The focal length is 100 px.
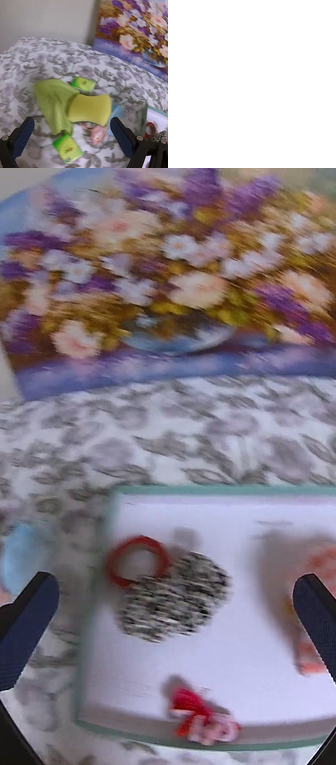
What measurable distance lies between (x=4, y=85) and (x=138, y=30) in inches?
23.45

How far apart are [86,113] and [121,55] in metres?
0.350

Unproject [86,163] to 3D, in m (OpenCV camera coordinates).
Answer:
(0.013, 0.193, 0.178)

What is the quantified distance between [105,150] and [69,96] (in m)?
0.185

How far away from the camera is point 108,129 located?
9.00 inches

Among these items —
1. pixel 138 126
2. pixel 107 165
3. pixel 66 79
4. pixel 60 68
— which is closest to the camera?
pixel 107 165

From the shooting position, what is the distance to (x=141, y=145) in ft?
0.188

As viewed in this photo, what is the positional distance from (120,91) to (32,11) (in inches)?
25.78

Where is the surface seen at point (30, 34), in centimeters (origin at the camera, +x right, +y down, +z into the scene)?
(-36.8, -36.2, 55.0)

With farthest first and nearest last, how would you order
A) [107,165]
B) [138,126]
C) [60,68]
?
1. [60,68]
2. [138,126]
3. [107,165]

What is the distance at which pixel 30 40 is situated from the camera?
19.61 inches

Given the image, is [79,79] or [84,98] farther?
[79,79]

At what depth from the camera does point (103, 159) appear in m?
0.187

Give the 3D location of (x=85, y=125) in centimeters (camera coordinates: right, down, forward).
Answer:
(0.5, 10.3, 22.9)

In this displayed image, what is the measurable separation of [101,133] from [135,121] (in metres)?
0.133

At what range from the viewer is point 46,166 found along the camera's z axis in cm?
15.7

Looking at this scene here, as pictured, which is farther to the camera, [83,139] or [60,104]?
[60,104]

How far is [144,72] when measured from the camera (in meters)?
0.412

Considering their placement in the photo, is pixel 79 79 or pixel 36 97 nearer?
pixel 36 97

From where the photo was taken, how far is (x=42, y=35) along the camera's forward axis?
1.758 feet

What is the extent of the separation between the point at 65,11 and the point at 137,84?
0.489 meters

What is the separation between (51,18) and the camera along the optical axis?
443 mm

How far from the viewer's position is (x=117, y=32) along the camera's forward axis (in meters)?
0.372
